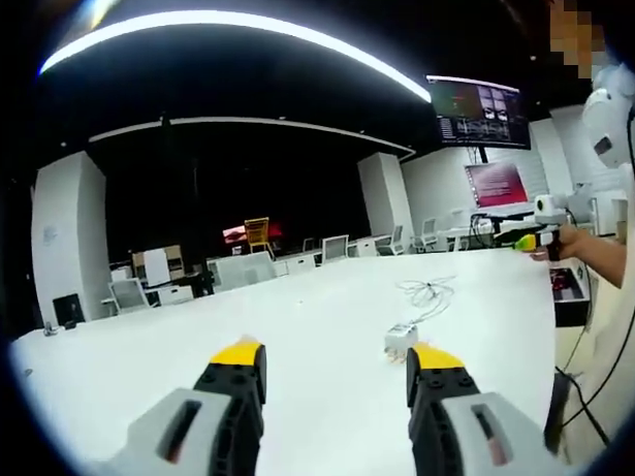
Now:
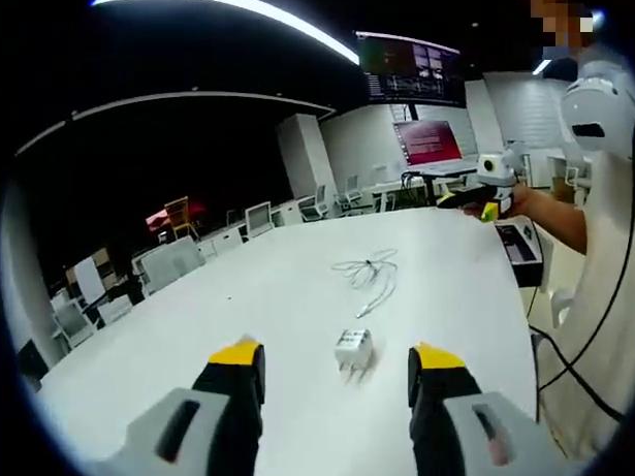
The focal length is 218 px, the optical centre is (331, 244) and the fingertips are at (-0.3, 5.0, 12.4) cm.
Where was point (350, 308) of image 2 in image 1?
[406, 316]
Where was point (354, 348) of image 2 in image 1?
[401, 335]
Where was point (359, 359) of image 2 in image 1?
[403, 346]
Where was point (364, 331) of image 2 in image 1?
[413, 326]
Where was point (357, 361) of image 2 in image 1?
[400, 348]
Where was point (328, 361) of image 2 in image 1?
[378, 348]
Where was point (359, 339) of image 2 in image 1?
[407, 330]
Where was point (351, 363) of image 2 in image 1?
[394, 350]
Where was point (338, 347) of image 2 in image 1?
[388, 333]
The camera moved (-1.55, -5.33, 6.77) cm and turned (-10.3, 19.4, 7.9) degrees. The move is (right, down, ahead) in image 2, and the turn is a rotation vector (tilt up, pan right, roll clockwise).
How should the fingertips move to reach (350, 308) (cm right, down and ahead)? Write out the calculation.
Match in image 1: (406, 316)
Lens distortion: too large to triangulate
Depth ≈ 35.1 cm
Right of the camera ≈ 3.1 cm
Down from the camera ≈ 10.7 cm
Offset = (right, down, depth) − fingertips = (3.1, 10.7, 35.1) − (-0.3, 5.0, 12.4) = (3.4, 5.7, 22.7) cm
Between the fingers? no
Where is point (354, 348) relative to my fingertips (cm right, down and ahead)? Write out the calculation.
Match in image 1: (401, 335)
Lens distortion: small
Corrected for the turn = (401, 335) rotated by (10.3, -19.4, -7.9) degrees = (331, 284)
Disparity in y = 284 − 348 = -64 px
Pixels from centre = 284 − 244 = 40 px
Depth = (focal length × move down − pixels from centre × move ahead) / disparity = (218 × (-5.33) − 40 × 6.77) / (-64) = (-1161.94 − 270.8) / (-64) = -1432.74 / (-64) = 22.4 cm
Right of the camera ≈ 2.6 cm
Down from the camera ≈ 11.8 cm
Offset = (right, down, depth) − fingertips = (2.6, 11.8, 22.4) − (-0.3, 5.0, 12.4) = (2.9, 6.8, 10.0) cm
Between the fingers? no
